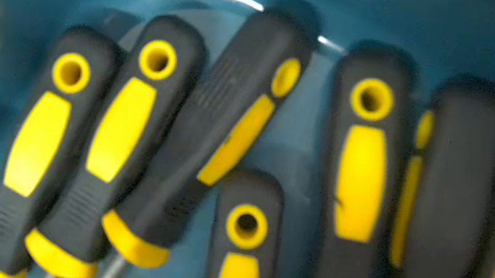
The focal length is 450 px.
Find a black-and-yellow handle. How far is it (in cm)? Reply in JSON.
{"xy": [154, 81], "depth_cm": 10.2}
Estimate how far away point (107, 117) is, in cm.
10.3
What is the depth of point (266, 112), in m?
0.101
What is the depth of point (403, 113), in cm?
9.8
